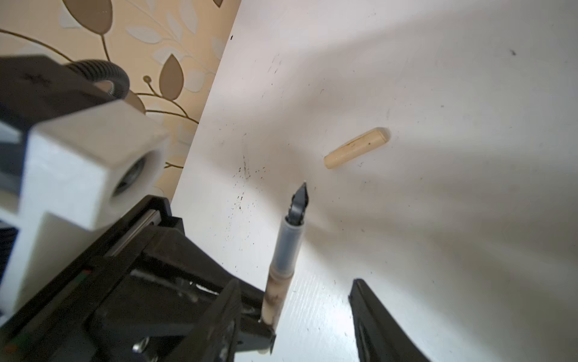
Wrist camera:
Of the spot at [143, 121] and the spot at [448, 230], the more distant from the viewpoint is the spot at [448, 230].
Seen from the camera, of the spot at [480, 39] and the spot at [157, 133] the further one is the spot at [480, 39].
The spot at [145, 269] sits 0.111 m from the camera.
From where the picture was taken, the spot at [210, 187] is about 0.402 m away.
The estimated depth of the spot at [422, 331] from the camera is 0.125 m.
